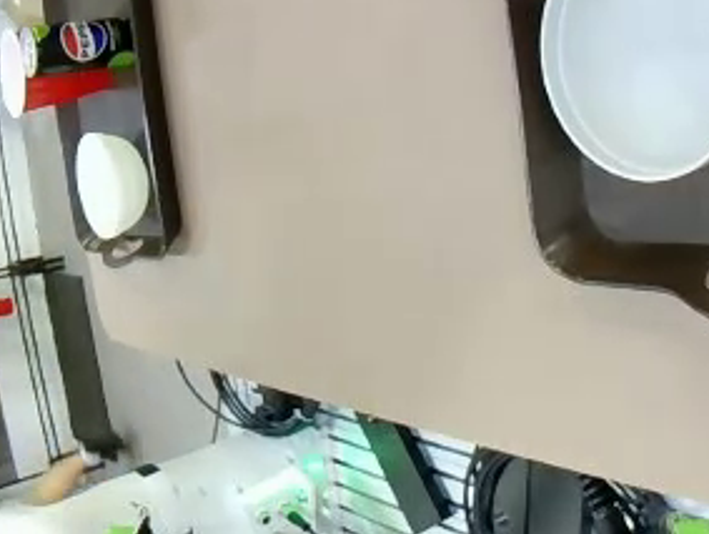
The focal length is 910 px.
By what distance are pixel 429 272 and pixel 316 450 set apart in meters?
0.503

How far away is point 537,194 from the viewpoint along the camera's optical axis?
0.478m

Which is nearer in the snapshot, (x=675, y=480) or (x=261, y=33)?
(x=675, y=480)

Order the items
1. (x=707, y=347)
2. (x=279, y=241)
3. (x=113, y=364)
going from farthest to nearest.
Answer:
1. (x=113, y=364)
2. (x=279, y=241)
3. (x=707, y=347)

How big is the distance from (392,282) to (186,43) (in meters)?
0.341

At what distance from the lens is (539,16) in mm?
465

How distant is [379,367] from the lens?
683 millimetres

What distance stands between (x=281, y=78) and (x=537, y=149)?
0.964 ft

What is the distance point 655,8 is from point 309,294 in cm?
40.7

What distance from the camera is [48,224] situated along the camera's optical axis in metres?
4.063

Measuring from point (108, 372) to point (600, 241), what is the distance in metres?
3.714

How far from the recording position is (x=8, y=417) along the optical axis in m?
4.126

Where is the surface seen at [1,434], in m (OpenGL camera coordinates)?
(-1.708, -0.796, -4.118)

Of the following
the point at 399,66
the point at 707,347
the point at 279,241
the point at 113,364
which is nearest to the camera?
the point at 707,347

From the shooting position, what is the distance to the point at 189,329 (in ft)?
3.143

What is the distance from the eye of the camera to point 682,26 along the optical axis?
1.321ft

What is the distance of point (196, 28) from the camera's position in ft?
2.639

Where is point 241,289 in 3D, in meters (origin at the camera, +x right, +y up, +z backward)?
(-0.104, -0.021, -0.838)

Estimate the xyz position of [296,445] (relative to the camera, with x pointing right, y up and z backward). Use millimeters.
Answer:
(-70, -213, -1075)

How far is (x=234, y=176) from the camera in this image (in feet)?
2.637

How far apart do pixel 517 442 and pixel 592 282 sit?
15.6cm

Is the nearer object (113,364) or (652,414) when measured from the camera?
(652,414)

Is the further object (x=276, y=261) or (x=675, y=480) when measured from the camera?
(x=276, y=261)
